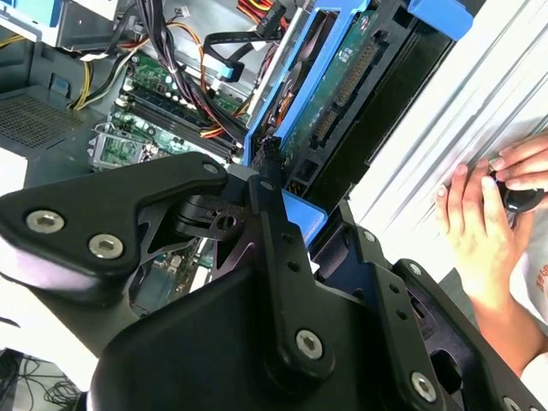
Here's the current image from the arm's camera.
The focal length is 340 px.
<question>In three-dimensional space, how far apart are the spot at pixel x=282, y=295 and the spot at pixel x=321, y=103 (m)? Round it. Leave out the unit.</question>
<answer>0.08</answer>
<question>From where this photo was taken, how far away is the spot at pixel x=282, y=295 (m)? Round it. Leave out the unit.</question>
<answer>0.07</answer>
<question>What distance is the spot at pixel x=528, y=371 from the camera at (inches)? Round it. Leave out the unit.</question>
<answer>21</answer>
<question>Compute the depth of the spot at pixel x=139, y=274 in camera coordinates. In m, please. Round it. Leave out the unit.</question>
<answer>0.44</answer>
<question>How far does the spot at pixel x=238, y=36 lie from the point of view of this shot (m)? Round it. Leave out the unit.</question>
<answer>0.27</answer>
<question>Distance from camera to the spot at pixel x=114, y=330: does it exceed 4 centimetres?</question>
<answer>Yep.</answer>
